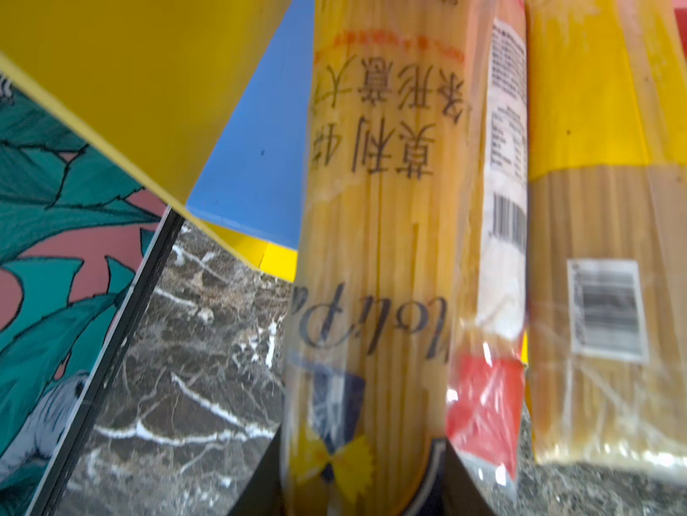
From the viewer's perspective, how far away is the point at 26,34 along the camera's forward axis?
3.23 inches

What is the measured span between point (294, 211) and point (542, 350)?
0.137 metres

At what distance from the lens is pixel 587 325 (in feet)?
0.372

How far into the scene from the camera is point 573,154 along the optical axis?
0.136 meters

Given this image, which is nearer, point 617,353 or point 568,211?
point 617,353

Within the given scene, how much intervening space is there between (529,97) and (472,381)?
0.505ft

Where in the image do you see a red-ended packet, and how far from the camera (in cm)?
(497, 268), 11.7 cm

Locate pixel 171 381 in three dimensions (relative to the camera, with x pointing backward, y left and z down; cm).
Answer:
(-28.2, 15.9, 10.7)

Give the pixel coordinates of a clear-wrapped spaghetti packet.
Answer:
[384, 250]

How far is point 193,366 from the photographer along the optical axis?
284 millimetres

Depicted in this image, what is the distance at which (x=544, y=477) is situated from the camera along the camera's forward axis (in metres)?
0.248

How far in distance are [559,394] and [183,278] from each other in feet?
1.046

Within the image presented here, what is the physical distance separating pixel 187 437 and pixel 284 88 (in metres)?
0.282

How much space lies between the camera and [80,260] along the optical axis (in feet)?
0.941

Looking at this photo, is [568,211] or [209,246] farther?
[209,246]

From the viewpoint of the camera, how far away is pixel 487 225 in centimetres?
11.9

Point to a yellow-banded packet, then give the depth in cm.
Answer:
[603, 277], 11.6 cm

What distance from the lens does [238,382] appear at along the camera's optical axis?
279mm

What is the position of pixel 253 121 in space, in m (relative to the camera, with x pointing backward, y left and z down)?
(-0.181, 0.055, -0.079)

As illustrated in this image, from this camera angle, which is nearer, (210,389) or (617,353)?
(617,353)
